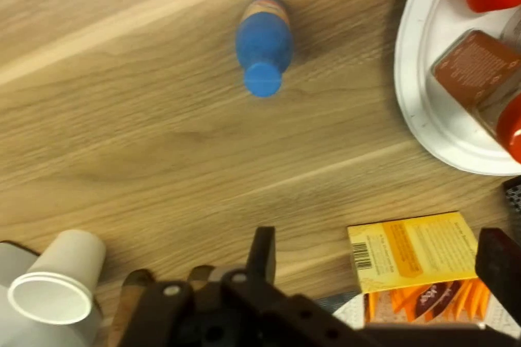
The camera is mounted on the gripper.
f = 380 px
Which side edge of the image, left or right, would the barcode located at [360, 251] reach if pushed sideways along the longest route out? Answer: left
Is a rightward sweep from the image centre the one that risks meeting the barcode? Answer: yes
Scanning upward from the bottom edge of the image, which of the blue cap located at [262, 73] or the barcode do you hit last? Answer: the blue cap
